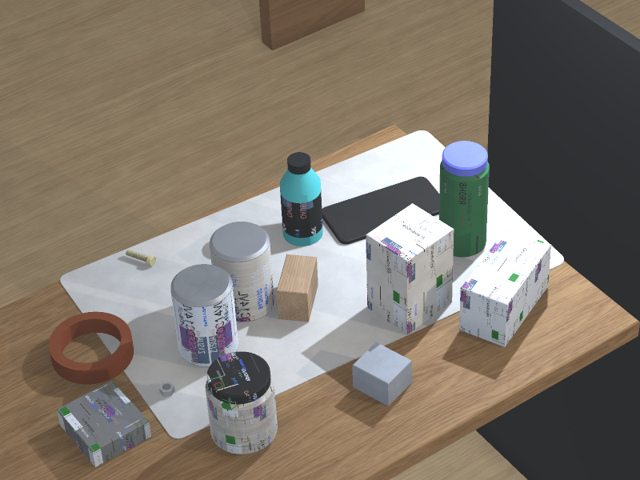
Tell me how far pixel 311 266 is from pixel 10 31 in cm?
212.5

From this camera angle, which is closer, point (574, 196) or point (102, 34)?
point (574, 196)

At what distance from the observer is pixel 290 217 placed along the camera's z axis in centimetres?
213.1

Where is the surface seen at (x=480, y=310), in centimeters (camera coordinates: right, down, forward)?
(19.5, 8.5, 198.9)

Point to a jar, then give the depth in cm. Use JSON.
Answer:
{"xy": [241, 402], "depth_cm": 183.3}

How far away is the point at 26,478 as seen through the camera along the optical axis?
6.169 ft

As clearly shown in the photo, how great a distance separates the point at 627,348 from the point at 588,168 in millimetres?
293

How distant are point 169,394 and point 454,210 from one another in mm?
430

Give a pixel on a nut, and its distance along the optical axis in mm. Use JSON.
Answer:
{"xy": [166, 386], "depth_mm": 1974}

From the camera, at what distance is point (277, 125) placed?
144.01 inches

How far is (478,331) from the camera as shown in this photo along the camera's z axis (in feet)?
6.611

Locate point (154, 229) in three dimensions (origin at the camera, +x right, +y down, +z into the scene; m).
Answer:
(-0.345, -0.022, 3.408)

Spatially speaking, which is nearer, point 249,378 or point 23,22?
point 249,378

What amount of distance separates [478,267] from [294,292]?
0.746ft

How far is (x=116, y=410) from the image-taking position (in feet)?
6.283

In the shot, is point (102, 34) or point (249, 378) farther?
point (102, 34)

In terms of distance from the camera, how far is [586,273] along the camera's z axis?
244.0 centimetres

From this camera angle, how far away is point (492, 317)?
1985mm

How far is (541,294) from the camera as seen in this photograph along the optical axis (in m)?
2.068
